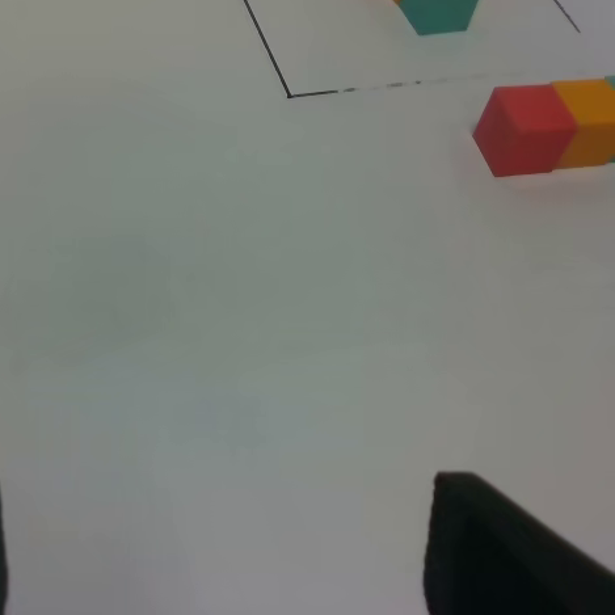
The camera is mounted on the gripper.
The breadth of the red block near (526, 130) is about 0.061 metres.
The straight-line distance between the teal cube near (436, 8) and the orange block near (586, 97) is 0.131 metres.
Between the teal cube near (436, 8) and the orange block near (586, 97), the one more in the foreground is the orange block.
